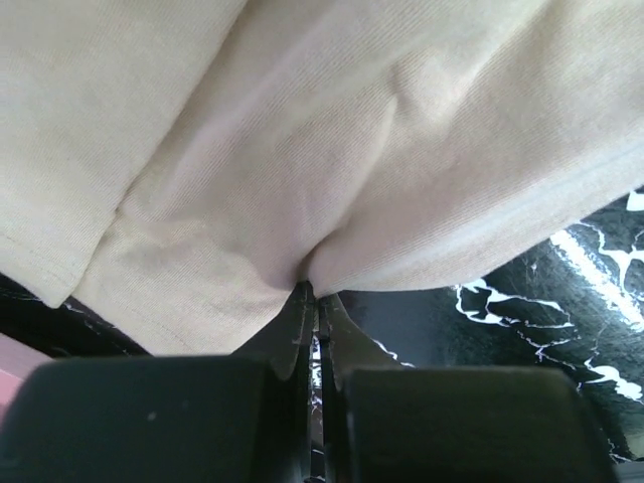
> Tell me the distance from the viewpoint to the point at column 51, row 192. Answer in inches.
5.4 in
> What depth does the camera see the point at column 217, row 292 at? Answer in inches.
6.2 in
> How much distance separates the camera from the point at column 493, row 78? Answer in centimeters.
9.2 cm
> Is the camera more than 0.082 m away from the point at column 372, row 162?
yes
